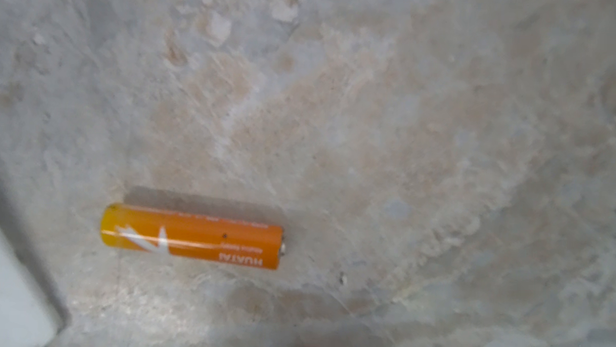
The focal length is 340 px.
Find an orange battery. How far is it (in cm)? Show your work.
Position in the image: (199, 236)
Endpoints: (101, 222), (282, 248)
Span in the image = sqrt((282 - 101)**2 + (248 - 222)**2) = 183 px
Physical span ~ 4.2 cm
Depth = focal length * physical span / span in the image = 340 * 4.2 / 183 = 7.8 cm
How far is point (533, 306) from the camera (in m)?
0.091
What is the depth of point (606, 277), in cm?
8.9
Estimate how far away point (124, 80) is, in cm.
8.5
